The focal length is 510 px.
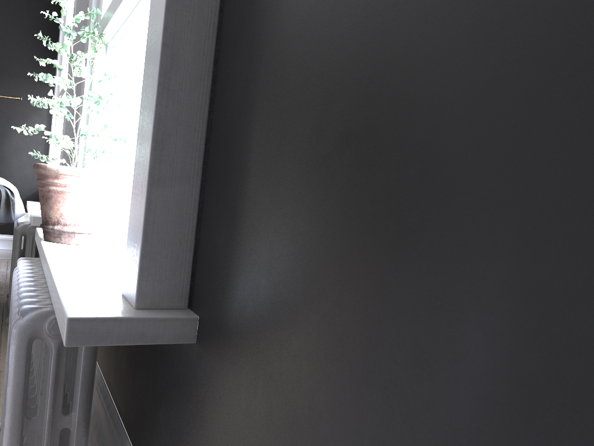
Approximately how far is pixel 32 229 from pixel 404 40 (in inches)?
159

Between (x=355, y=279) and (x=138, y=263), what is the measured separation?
72 cm

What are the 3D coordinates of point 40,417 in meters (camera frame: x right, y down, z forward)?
(-0.79, 0.57, 1.58)

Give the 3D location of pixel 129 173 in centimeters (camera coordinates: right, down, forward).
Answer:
(-93, -33, 284)

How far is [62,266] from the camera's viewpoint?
1720 mm

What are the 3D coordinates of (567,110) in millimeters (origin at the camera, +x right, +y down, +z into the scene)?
(236, -108, 450)

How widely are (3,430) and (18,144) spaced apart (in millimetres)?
6330

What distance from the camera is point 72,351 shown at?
1.77 m

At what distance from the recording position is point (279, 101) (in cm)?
95

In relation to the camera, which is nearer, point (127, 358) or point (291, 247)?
point (291, 247)

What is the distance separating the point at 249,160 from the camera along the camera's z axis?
1.05 metres

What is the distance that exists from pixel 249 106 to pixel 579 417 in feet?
2.77

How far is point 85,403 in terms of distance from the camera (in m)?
1.63

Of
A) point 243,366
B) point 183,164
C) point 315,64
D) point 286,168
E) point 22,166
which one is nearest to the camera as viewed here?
point 315,64

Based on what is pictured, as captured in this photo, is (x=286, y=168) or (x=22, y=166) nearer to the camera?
(x=286, y=168)

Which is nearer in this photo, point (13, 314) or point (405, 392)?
point (405, 392)

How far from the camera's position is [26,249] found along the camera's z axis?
4.07 meters

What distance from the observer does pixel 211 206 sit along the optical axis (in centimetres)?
124

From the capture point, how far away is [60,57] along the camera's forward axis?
505 centimetres

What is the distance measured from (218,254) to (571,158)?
0.84 m

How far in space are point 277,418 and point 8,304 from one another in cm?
389

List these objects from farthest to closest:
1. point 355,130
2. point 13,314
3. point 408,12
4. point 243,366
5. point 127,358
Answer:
point 127,358 > point 13,314 > point 243,366 > point 355,130 > point 408,12

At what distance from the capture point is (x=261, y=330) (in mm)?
946
